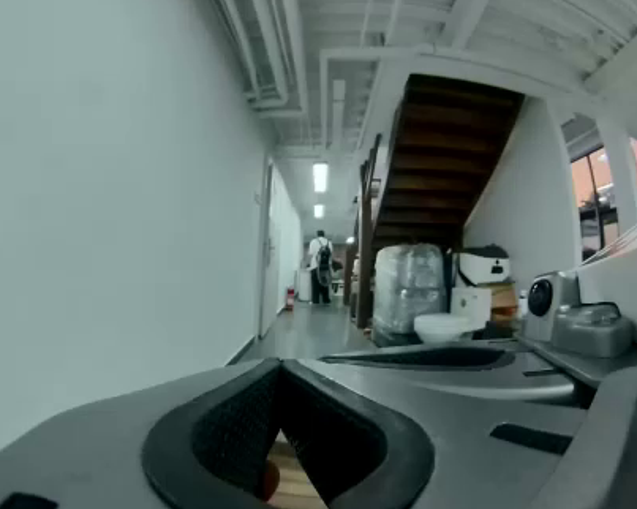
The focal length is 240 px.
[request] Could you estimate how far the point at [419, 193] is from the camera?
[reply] About 286.8cm
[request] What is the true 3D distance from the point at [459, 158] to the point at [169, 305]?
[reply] About 292.8cm
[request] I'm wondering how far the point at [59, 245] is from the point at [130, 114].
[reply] About 50.4cm
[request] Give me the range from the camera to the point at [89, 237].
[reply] About 47.9cm
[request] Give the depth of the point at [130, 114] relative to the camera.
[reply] About 57.4cm
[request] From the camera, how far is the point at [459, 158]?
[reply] About 237.9cm
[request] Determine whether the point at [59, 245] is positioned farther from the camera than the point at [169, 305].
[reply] No
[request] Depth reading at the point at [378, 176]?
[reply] About 317.2cm
